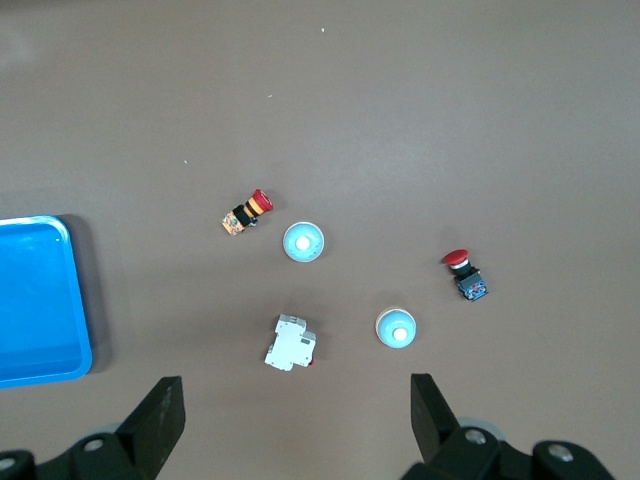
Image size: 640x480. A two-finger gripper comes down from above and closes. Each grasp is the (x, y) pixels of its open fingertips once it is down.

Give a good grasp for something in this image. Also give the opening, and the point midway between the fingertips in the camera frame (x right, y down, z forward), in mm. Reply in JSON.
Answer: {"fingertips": [[270, 333], [318, 349]], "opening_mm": 83, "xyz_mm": [-45, 163, 628]}

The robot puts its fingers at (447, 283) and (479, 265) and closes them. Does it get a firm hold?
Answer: Yes

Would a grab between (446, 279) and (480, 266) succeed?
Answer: Yes

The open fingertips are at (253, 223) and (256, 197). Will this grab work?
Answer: No

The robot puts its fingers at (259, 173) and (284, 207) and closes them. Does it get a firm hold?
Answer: No

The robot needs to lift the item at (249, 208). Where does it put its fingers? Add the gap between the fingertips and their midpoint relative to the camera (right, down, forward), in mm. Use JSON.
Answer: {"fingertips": [[237, 199], [261, 228]], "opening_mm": 58, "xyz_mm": [-114, -43, 607]}

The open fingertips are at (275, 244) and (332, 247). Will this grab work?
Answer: Yes

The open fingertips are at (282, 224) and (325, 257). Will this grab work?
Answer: Yes

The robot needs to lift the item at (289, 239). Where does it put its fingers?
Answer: [[279, 232], [327, 251]]

